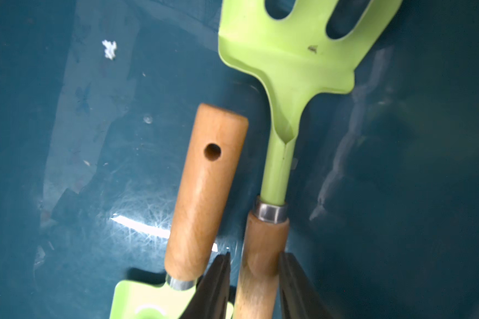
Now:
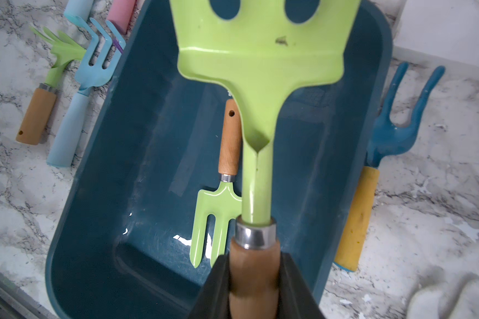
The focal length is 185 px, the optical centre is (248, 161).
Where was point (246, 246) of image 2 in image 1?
moved
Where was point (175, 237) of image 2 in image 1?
out of view
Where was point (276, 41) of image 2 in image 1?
moved
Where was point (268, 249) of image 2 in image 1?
moved
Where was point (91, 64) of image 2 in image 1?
out of view
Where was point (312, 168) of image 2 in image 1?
[301, 235]
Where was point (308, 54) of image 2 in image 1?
moved
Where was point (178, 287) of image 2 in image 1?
out of view
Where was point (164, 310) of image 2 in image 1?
out of view
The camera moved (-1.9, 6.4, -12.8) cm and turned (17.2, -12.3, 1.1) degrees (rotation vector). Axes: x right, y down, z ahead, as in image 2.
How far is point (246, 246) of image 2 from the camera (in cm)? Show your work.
In image 1: it moved, so can't triangulate
Depth by eye ≈ 7.5 cm
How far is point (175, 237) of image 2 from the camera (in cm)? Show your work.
In image 1: out of view, so can't triangulate
Depth by eye ≈ 23.2 cm
